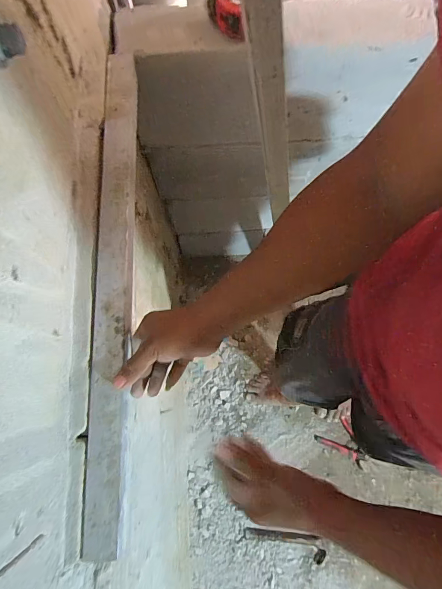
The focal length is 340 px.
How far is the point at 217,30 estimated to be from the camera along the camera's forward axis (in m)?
0.52

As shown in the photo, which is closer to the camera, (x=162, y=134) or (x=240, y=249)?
(x=162, y=134)

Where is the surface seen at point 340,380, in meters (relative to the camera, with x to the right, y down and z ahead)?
(0.231, 0.167, 0.665)

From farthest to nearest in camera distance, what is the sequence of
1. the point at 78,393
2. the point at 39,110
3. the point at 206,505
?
the point at 206,505 → the point at 78,393 → the point at 39,110

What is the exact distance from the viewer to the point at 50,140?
336mm

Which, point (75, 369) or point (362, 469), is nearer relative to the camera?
point (75, 369)

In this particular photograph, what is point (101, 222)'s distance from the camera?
0.43 m

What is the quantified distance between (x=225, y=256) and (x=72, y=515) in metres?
1.05

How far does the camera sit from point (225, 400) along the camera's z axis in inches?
46.82

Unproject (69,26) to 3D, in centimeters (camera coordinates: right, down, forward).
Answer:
(-17.1, -30.4, 38.9)

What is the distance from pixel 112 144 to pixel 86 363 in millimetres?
292

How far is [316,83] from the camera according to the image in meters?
0.58

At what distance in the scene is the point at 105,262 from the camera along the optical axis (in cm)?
41.5

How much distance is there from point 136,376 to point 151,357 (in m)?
0.03

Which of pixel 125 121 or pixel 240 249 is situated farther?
pixel 240 249

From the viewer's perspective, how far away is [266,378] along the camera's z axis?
120.7 centimetres

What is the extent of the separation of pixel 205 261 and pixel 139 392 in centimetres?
94.6

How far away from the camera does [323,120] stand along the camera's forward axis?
65.9 cm

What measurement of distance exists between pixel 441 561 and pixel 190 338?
11.00 inches

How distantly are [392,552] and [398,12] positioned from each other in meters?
0.73

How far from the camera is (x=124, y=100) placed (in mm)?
488

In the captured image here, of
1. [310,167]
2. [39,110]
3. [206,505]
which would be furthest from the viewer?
[206,505]

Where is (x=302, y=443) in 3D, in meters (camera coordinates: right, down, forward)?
(0.274, 0.502, 1.160)
